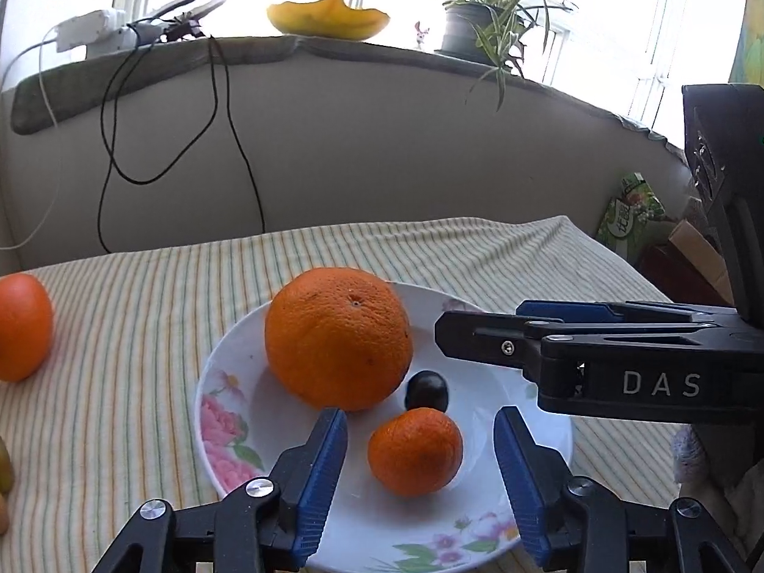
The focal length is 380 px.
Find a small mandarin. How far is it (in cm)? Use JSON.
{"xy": [414, 451], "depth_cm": 13.4}
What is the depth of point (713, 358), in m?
0.070
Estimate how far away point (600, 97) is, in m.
1.455
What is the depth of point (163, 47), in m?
0.281
